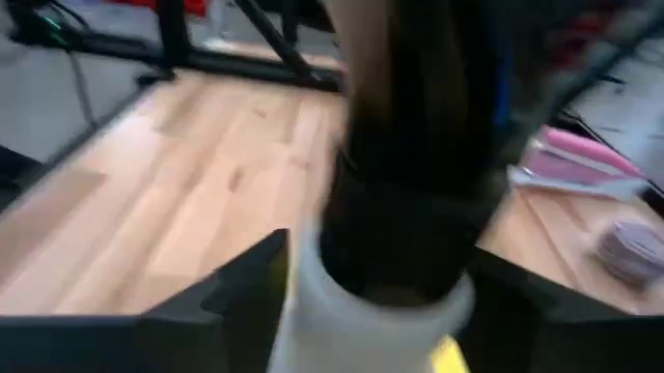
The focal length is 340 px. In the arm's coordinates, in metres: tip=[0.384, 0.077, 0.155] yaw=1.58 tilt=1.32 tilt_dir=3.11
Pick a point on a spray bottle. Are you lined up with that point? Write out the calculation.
Spray bottle: at (389, 300)
Where the gripper would land, going straight down: below the image
Gap right in the image ~ 0.000 m
Gap up in the image ~ -0.033 m (as if seen from straight overhead; perspective puts the point's pixel above the landing spot)
Image right, in the arm's axes = (cos(yaw), sin(yaw)) = (cos(1.58), sin(1.58)) = (-0.009, 1.000)
Image up, in the arm's axes = (-sin(yaw), cos(yaw)) = (-1.000, -0.009)
Move = gap right * image right + gap up * image up = 0.000 * (-0.009, 1.000) + (-0.033) * (-1.000, -0.009) = (0.033, 0.000) m
Target = tip + move = (0.384, 0.077) + (0.033, 0.000) = (0.417, 0.077) m
Length of the move = sqrt(0.033**2 + 0.000**2) = 0.033 m
Lined up (within 0.02 m)? 0.033 >= 0.02, so no
